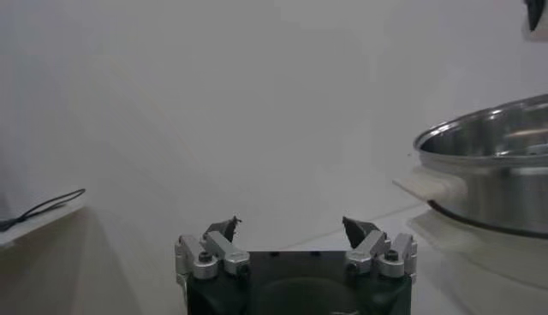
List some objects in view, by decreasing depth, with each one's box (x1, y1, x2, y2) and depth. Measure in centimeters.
1. black cable: [0, 188, 86, 232]; 66.7 cm
2. stainless steel pot: [395, 94, 548, 238]; 25.6 cm

